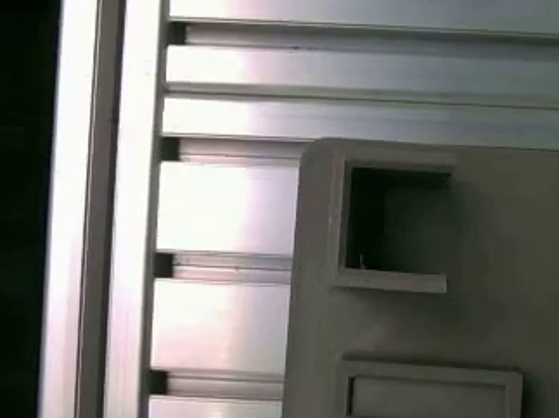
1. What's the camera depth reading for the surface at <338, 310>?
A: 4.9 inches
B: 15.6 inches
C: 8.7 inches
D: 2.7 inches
C
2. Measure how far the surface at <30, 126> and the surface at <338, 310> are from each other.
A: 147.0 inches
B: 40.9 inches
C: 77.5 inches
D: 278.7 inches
B
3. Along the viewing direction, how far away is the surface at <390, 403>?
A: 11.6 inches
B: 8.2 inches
B
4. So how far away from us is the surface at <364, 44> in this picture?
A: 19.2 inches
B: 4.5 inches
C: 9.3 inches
C
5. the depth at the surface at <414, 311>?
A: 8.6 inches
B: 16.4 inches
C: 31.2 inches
A
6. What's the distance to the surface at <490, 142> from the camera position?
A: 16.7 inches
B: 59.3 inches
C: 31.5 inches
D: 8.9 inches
D
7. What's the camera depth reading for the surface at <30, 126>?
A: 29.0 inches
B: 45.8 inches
B
